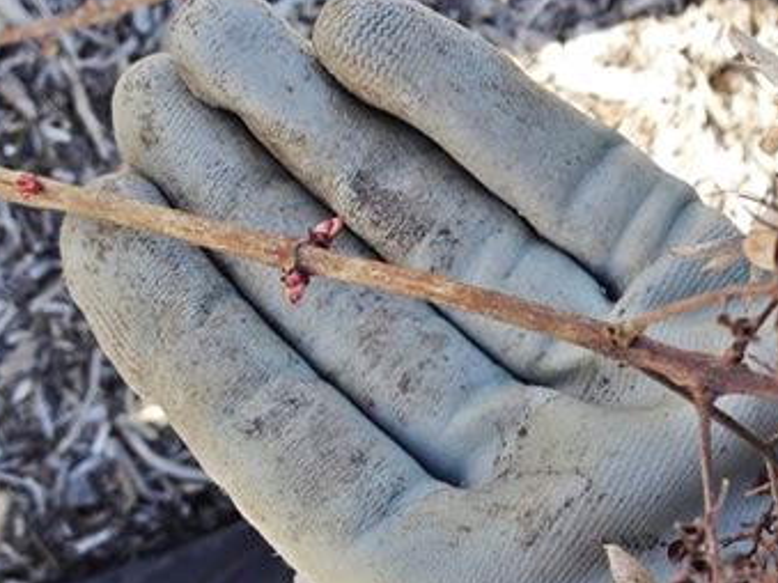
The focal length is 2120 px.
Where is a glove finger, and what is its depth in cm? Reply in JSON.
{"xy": [375, 173], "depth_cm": 39.6}
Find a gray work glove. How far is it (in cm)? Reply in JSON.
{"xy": [489, 437], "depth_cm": 38.2}
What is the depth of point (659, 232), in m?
0.397
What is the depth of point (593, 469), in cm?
36.4
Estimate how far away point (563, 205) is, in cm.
39.8
